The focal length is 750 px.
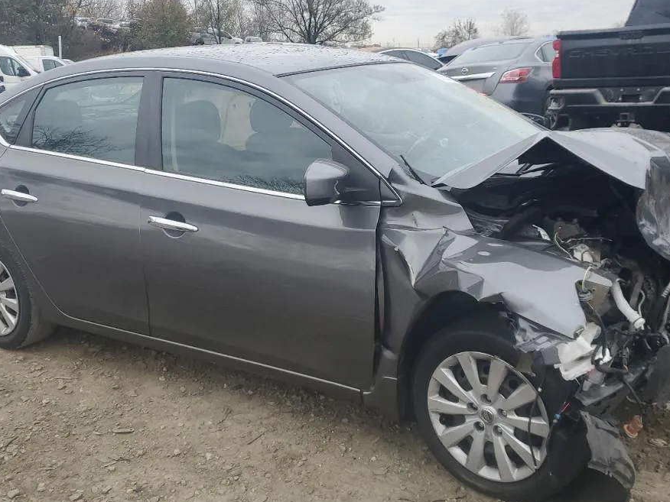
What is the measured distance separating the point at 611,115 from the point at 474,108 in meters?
5.04

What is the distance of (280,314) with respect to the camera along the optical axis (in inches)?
128

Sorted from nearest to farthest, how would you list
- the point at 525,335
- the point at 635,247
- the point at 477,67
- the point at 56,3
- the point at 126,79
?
the point at 525,335 → the point at 635,247 → the point at 126,79 → the point at 477,67 → the point at 56,3

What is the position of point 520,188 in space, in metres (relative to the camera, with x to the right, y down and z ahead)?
(0.78, -0.26, 3.20)

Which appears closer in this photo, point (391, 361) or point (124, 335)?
point (391, 361)

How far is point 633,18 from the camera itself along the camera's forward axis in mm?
9760

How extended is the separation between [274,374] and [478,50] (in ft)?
31.0

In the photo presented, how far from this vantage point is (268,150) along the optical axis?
3.37 m

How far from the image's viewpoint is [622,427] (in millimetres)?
2973

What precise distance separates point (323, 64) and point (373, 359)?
60.2 inches

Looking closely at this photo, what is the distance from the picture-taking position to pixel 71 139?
4014mm

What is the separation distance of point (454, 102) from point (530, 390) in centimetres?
175

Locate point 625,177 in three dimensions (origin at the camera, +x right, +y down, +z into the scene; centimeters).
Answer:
(111, -28, 290)

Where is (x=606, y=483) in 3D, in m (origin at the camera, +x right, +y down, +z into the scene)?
(0.96, 0.82, 2.66)

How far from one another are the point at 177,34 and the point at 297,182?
4233 cm

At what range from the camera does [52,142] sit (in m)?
4.09

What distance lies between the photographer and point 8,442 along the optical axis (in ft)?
11.6

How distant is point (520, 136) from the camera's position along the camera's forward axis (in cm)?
382

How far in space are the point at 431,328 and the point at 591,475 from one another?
0.81m

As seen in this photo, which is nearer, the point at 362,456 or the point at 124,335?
the point at 362,456

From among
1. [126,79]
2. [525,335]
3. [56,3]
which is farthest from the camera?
[56,3]

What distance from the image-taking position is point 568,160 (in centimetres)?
307

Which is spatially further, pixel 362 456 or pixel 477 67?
pixel 477 67
